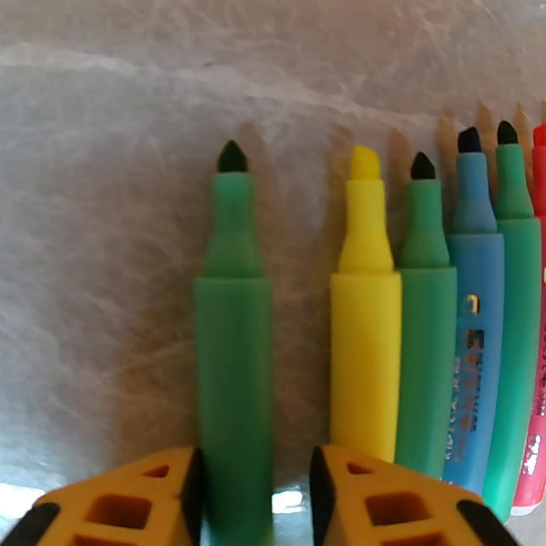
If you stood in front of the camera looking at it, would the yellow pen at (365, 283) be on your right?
No.
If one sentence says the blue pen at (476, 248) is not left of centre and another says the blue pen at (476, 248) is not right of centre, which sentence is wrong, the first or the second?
The second.
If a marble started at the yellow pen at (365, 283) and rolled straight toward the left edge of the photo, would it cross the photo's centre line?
Yes.
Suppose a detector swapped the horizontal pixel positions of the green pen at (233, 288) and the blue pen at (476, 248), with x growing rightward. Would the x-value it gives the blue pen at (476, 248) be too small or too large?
Too small.
